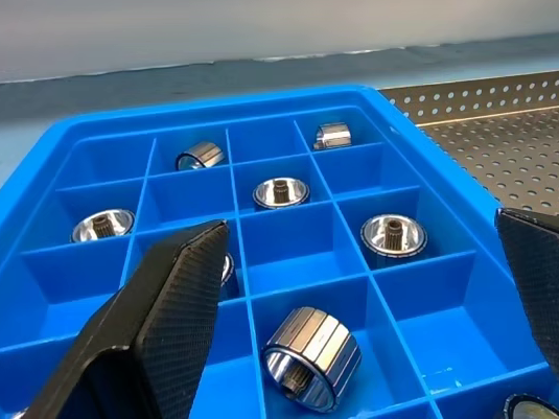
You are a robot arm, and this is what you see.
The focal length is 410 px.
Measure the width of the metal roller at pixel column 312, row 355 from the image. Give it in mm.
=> 37
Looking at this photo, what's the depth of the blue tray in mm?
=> 218
